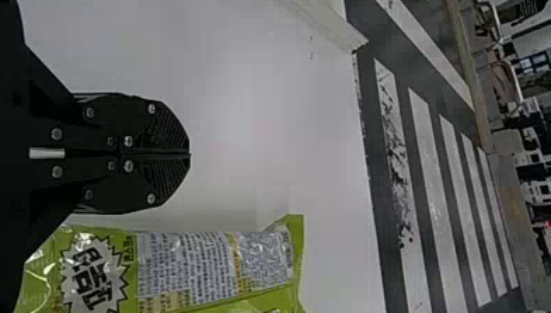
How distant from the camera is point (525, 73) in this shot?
11473mm

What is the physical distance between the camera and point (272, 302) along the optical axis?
268 mm

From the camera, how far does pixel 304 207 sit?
0.418m

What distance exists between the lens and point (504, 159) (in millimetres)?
5861

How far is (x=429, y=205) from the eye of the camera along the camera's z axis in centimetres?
282.2

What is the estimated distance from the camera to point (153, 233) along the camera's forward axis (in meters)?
0.230

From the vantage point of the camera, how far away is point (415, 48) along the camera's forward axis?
12.340 feet

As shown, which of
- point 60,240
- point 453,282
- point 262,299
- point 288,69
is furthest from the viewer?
point 453,282

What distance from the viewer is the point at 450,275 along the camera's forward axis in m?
2.787

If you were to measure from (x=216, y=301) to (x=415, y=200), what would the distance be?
8.919ft

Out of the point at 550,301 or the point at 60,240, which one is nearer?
the point at 60,240

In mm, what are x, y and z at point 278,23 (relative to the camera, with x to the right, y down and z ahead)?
(5, -211, 478)

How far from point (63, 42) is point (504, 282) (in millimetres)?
5443

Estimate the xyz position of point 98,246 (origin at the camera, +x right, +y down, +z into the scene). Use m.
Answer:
(-0.117, 0.059, 0.204)

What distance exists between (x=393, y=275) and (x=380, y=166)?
77.4cm

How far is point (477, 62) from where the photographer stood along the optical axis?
6.073 metres

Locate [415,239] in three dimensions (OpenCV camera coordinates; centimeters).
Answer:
(113.4, 66.9, 243.2)

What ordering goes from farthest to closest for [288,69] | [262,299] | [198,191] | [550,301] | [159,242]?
[550,301], [288,69], [198,191], [262,299], [159,242]

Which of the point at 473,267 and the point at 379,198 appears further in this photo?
the point at 473,267

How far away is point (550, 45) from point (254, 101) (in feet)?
51.058

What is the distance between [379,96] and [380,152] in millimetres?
550

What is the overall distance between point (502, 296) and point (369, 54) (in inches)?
144.49
